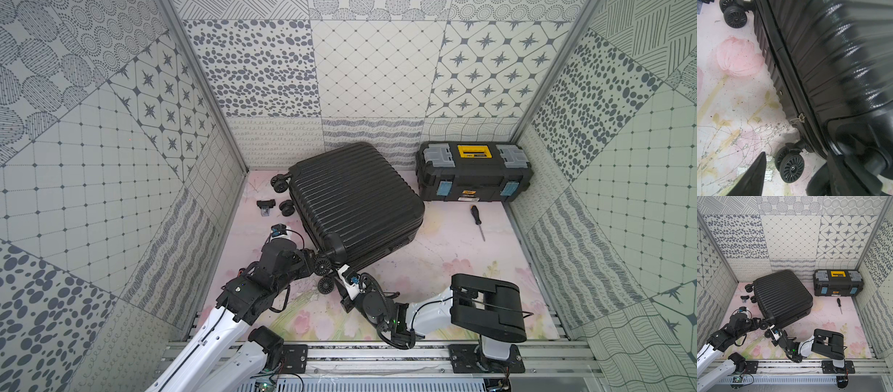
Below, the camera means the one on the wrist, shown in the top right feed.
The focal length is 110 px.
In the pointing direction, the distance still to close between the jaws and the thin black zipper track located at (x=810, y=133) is 5.6 centimetres.
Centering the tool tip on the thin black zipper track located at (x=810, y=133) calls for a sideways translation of 2.0 centimetres to the right.
